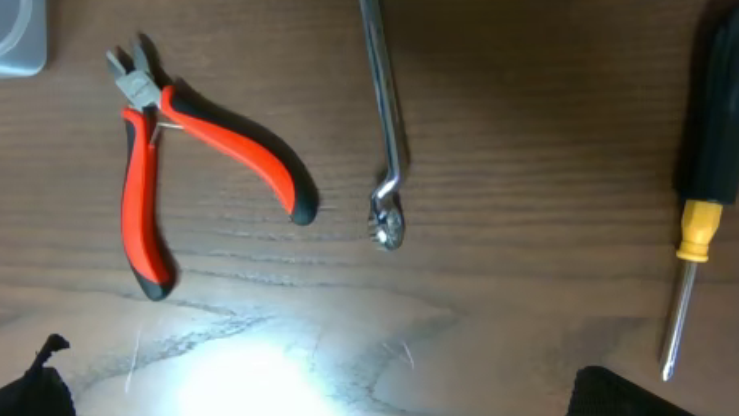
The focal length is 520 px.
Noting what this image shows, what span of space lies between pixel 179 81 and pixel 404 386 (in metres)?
0.164

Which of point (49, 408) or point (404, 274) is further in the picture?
point (404, 274)

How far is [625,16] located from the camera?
220 millimetres

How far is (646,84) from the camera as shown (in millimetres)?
222

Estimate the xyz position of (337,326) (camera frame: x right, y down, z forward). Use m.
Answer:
(-0.015, 0.052, 0.228)

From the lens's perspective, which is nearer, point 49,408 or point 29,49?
point 49,408

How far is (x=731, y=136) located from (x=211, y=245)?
0.687 ft

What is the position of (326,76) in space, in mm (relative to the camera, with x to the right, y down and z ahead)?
(-19, -55, 219)

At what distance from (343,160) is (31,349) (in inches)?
6.67

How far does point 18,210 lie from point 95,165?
0.141 ft

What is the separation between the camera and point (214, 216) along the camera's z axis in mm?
223

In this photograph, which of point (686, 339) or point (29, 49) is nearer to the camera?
point (29, 49)

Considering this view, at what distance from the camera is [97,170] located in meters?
0.220

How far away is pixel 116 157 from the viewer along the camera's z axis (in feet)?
0.721

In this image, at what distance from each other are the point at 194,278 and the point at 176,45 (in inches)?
3.97

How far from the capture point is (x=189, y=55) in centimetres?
21.7

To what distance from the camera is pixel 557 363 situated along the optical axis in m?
0.230

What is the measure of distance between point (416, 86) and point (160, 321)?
152 mm

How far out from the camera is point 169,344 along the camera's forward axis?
227mm

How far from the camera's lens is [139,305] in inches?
8.87

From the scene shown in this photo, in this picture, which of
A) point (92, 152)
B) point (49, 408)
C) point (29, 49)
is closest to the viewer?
point (49, 408)

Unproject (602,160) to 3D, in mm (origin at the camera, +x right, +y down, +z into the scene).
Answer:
(94, -19, 224)

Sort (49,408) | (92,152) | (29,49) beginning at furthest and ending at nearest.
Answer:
(92,152) → (29,49) → (49,408)
